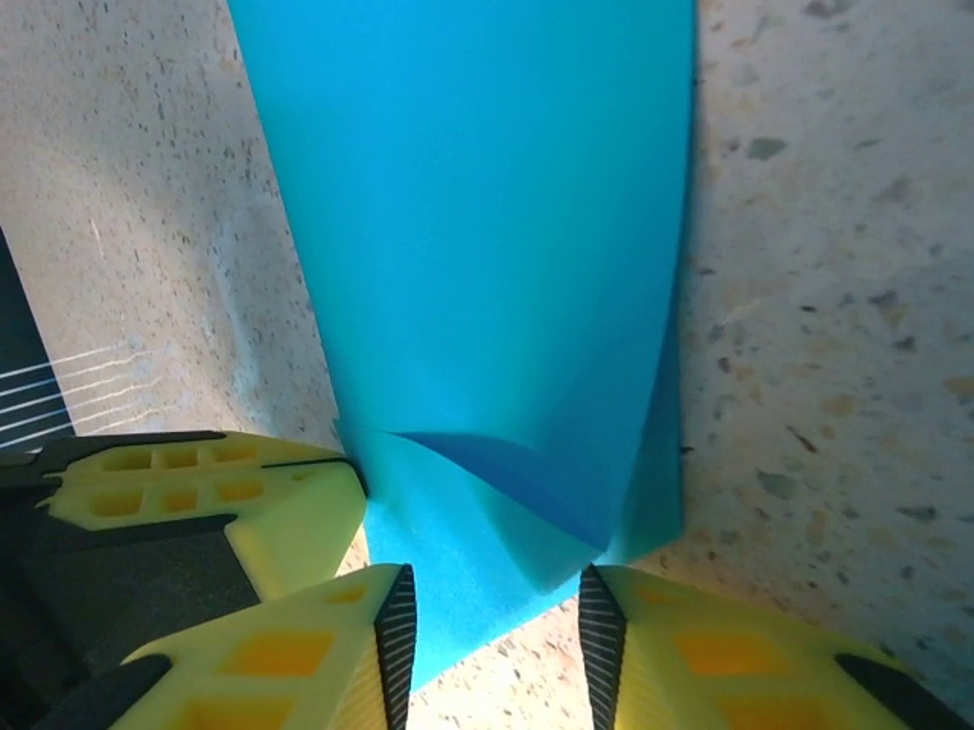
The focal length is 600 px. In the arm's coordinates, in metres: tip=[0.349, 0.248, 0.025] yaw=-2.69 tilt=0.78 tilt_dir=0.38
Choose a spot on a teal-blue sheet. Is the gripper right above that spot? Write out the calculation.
Teal-blue sheet: pixel (478, 158)
Spot straight below the gripper: (560, 544)
Offset right in the image: about -0.017 m
Offset up in the image: about 0.063 m
Image right, in the arm's axes = (cos(yaw), sin(yaw)) = (cos(-2.69), sin(-2.69)) = (-0.900, -0.436)
Image up, in the arm's axes = (-sin(yaw), cos(yaw)) = (0.436, -0.900)
Move = offset right * image right + offset up * image up = -0.017 * (-0.900, -0.436) + 0.063 * (0.436, -0.900) = (0.043, -0.049) m
Goal = tip + move = (0.349, 0.248) + (0.043, -0.049) = (0.392, 0.199) m
Length of the move = sqrt(0.043^2 + (-0.049)^2) = 0.065 m
Lined up (within 0.02 m)? 0.065 >= 0.02, so no
